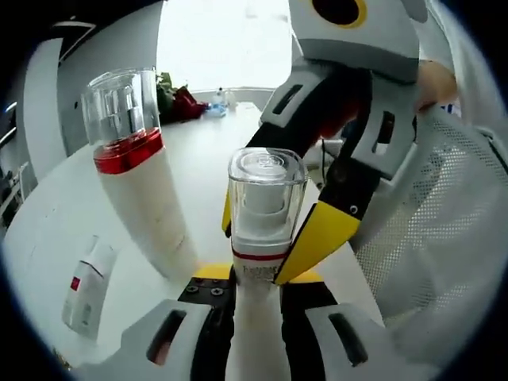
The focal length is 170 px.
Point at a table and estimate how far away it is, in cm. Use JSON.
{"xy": [202, 143], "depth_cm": 43.8}
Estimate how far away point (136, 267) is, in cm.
13.2
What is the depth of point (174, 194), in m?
0.099
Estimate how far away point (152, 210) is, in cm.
7.9
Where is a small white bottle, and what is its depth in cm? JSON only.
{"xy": [265, 208], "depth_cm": 6.4}
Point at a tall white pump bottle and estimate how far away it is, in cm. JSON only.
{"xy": [139, 178], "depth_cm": 6.6}
